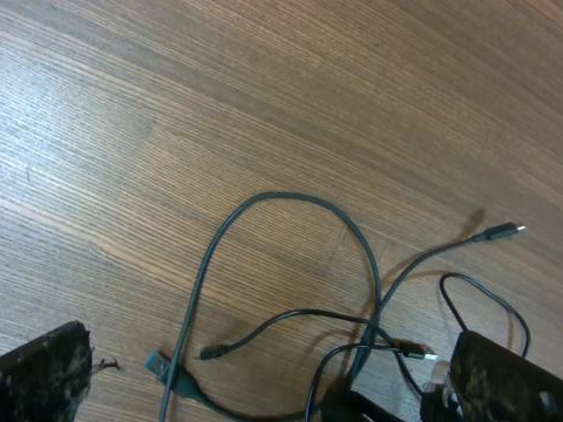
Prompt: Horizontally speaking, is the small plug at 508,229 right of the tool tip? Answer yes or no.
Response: yes

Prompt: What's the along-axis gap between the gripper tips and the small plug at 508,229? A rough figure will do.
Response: 9 in

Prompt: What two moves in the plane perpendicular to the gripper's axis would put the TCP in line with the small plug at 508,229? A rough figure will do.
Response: 8 in to the right and 4 in down

